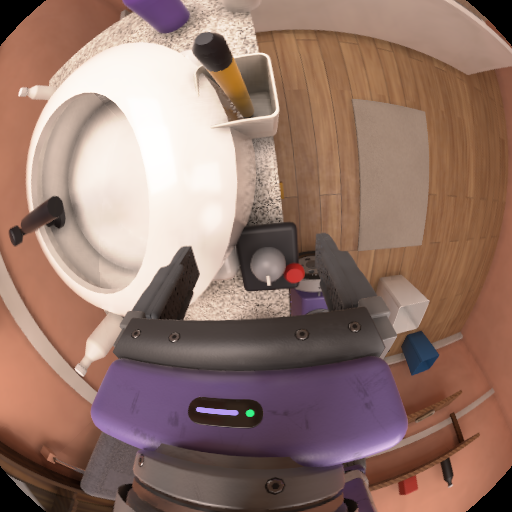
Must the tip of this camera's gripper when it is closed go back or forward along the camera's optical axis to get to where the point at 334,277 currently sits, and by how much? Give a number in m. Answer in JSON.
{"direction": "back", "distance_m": 0.056}

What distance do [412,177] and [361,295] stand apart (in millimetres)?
1362

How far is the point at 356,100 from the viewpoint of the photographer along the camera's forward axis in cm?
77.5

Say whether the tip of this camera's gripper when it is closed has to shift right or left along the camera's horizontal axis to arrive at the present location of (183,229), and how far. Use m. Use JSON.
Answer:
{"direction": "left", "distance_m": 0.068}

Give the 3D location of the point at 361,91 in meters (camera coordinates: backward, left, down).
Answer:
(-0.751, -0.603, -0.940)

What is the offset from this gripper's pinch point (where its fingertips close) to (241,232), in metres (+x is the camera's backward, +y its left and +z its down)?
(-0.148, 0.021, -0.035)

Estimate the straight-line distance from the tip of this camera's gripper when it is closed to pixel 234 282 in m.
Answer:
0.242

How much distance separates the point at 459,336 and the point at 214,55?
127.97 inches

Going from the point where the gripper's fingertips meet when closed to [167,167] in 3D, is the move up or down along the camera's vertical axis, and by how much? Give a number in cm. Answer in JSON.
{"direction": "up", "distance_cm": 7.8}

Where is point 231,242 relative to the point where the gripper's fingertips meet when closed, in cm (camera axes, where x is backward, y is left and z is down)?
(-8.3, 2.8, -1.5)

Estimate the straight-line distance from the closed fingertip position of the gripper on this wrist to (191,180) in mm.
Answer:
88

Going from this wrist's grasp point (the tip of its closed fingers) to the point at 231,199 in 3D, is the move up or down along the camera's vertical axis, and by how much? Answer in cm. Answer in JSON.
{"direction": "up", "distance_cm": 5.6}

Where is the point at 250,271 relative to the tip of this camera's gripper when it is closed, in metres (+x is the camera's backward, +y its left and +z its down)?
(-0.176, 0.008, 0.026)

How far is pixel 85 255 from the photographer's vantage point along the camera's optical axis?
0.298 m

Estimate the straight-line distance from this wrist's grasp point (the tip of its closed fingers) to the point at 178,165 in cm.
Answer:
10.3

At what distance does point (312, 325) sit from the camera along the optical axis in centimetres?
6.1

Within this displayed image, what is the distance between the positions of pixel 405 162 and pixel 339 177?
47.5 centimetres

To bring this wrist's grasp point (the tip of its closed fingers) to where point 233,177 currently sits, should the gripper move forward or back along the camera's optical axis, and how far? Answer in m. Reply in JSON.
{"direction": "forward", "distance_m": 0.030}

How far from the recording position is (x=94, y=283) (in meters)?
0.272

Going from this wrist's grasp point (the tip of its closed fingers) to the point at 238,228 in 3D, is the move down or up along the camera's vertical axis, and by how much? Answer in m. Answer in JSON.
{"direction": "up", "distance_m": 0.034}
